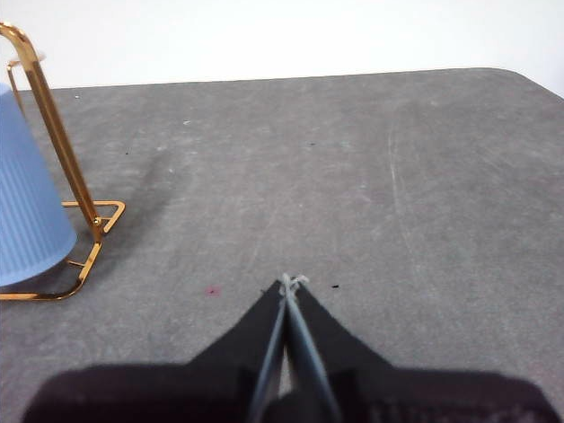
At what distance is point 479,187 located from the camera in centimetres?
39.4

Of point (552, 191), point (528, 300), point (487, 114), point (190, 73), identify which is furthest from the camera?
point (190, 73)

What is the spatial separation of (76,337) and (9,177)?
107 mm

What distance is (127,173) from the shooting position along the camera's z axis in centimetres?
44.7

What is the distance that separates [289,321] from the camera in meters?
0.110

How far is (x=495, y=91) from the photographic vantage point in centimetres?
62.2

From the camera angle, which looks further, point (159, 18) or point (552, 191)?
point (159, 18)

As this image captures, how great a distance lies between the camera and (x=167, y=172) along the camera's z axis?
444 mm

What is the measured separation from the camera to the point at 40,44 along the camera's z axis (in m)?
0.678

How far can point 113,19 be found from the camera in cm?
66.4

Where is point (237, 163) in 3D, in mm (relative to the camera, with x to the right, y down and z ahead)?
(-50, -55, 458)

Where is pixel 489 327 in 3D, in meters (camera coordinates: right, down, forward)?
(0.132, 0.074, 0.256)

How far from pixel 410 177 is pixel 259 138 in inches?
7.71

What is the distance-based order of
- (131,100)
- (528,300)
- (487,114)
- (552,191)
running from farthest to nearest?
(131,100) → (487,114) → (552,191) → (528,300)

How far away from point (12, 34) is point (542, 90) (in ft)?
2.234

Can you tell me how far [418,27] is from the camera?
2.276 ft

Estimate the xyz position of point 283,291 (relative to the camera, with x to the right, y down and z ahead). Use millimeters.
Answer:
(0, 23, 117)

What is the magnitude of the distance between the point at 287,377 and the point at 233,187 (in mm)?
224

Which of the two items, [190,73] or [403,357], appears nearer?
[403,357]

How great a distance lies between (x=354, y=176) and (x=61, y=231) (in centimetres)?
27.2

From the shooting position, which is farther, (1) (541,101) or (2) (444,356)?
(1) (541,101)

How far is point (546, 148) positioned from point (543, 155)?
0.76 inches

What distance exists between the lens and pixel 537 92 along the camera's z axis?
0.611 m
